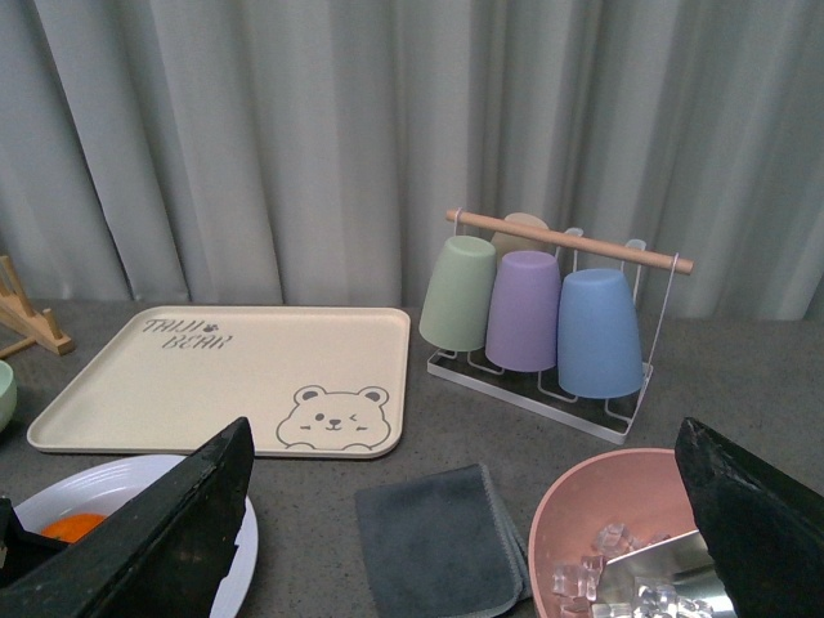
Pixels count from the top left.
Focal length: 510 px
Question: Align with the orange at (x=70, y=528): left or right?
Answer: left

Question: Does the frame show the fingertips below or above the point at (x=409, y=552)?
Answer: above

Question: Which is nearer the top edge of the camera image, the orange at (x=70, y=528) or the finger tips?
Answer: the finger tips

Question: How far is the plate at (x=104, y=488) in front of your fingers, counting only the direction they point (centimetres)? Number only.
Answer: 22.3

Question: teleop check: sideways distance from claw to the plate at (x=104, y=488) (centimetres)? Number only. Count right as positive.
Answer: -27.0

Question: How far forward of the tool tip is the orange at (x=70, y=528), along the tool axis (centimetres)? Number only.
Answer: 18.7

